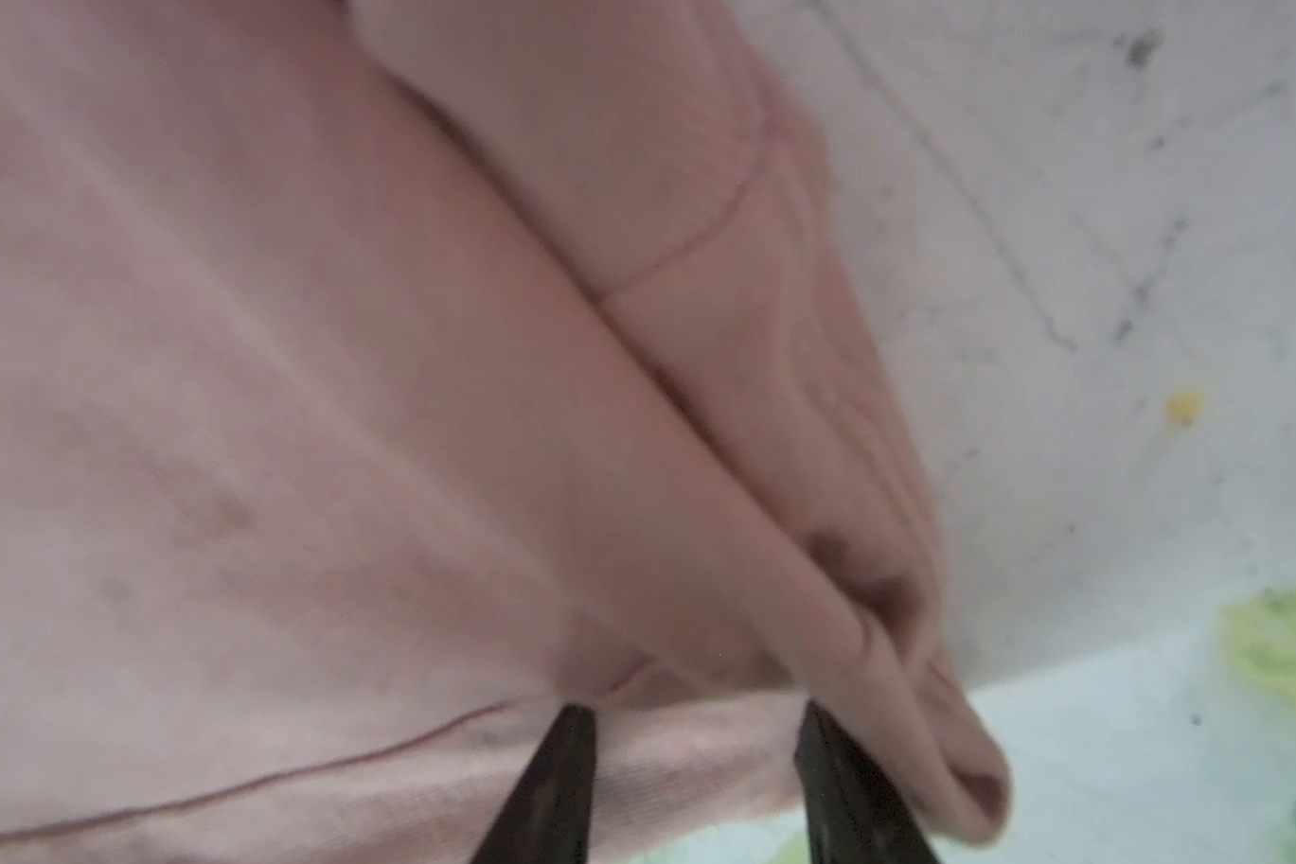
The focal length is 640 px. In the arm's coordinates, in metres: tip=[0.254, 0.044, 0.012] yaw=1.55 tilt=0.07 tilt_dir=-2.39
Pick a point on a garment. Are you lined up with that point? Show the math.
Garment: at (148, 586)
Spot straight below the gripper: (694, 737)
Error right in the image ≈ -0.070 m
Error up in the image ≈ 0.029 m
Image right, in the arm's axes = (cos(yaw), sin(yaw)) = (cos(1.55), sin(1.55)) = (0.021, 1.000)
Image up, in the arm's axes = (-sin(yaw), cos(yaw)) = (-1.000, 0.021)
Move = error right · image right + error up · image up = -0.070 · (0.021, 1.000) + 0.029 · (-1.000, 0.021) = (-0.030, -0.069) m
Target = tip + move = (0.254, 0.044) + (-0.030, -0.069) = (0.224, -0.025) m
Distance to move = √((-0.030)² + (-0.069)²) = 0.075 m
Lined up (within 0.02 m)? 0.075 ≥ 0.02, so no
